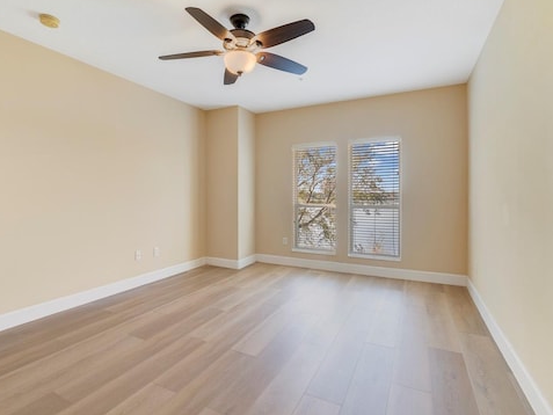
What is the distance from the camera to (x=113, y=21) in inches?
90.4

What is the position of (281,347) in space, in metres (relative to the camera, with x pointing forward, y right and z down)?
(2.35, 0.03, 1.13)

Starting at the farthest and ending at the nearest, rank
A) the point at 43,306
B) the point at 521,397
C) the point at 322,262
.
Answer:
the point at 322,262 → the point at 43,306 → the point at 521,397

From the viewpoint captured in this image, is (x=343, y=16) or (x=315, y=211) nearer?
(x=343, y=16)

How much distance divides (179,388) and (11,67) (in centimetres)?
312

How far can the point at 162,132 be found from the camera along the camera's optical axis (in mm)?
4079

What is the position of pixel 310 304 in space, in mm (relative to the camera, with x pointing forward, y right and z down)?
(3256, 370, 1088)

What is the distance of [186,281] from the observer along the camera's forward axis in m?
4.03

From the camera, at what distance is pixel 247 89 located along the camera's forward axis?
392 cm

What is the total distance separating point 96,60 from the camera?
9.80ft

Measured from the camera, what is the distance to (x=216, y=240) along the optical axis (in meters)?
4.91

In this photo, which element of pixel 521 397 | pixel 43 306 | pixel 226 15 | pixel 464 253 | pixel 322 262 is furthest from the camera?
pixel 322 262

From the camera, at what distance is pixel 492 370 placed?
208cm

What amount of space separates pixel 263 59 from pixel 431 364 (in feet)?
9.05

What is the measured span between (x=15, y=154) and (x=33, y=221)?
2.14 feet

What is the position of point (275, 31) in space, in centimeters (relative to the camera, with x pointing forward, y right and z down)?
(205, -1, -130)

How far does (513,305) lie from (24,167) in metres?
4.24

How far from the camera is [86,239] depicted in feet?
10.3

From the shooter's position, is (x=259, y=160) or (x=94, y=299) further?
(x=259, y=160)

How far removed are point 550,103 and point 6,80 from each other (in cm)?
405

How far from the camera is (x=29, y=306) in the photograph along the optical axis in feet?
8.70

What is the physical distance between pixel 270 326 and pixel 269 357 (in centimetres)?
51

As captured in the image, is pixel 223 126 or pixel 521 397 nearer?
pixel 521 397
